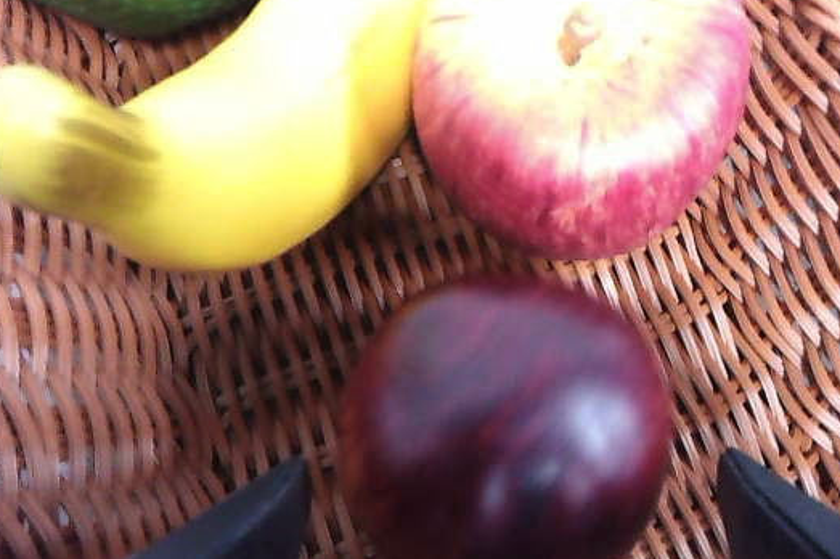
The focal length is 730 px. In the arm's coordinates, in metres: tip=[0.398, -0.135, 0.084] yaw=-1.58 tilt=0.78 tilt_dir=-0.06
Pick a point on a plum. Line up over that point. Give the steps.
Plum: at (506, 434)
Spot straight below the gripper: (522, 473)
Error right in the picture ≈ -0.003 m
Error up in the picture ≈ 0.003 m
Picture right, in the arm's axes = (cos(yaw), sin(yaw)) = (cos(-1.58), sin(-1.58)) = (-0.009, -1.000)
Picture up, in the arm's axes = (-sin(yaw), cos(yaw)) = (1.000, -0.009)
Move = error right × picture right + error up × picture up = -0.003 × (-0.009, -1.000) + 0.003 × (1.000, -0.009) = (0.003, 0.003) m
New position = tip + move = (0.398, -0.135) + (0.003, 0.003) = (0.401, -0.132) m
Length of the move = √(0.003² + 0.003²) = 0.004 m
Already lined up (within 0.02 m)? 0.004 < 0.02, so yes
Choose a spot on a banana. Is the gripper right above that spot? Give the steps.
Banana: at (232, 153)
Spot straight below the gripper: (522, 473)
Error right in the picture ≈ -0.050 m
Error up in the picture ≈ 0.052 m
Picture right, in the arm's axes = (cos(yaw), sin(yaw)) = (cos(-1.58), sin(-1.58)) = (-0.009, -1.000)
Picture up, in the arm's axes = (-sin(yaw), cos(yaw)) = (1.000, -0.009)
Move = error right × picture right + error up × picture up = -0.050 × (-0.009, -1.000) + 0.052 × (1.000, -0.009) = (0.052, 0.050) m
New position = tip + move = (0.398, -0.135) + (0.052, 0.050) = (0.450, -0.085) m
Length of the move = √(0.052² + 0.050²) = 0.072 m
Lined up (within 0.02 m)? 0.072 ≥ 0.02, so no
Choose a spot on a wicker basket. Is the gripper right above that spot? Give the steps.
Wicker basket: at (827, 281)
Spot straight below the gripper: (522, 473)
Error right in the picture ≈ 0.070 m
Error up in the picture ≈ 0.047 m
Picture right, in the arm's axes = (cos(yaw), sin(yaw)) = (cos(-1.58), sin(-1.58)) = (-0.009, -1.000)
Picture up, in the arm's axes = (-sin(yaw), cos(yaw)) = (1.000, -0.009)
Move = error right × picture right + error up × picture up = 0.070 × (-0.009, -1.000) + 0.047 × (1.000, -0.009) = (0.046, -0.070) m
New position = tip + move = (0.398, -0.135) + (0.046, -0.070) = (0.444, -0.205) m
Length of the move = √(0.046² + (-0.070)²) = 0.084 m
Lined up (within 0.02 m)? 0.084 ≥ 0.02, so no
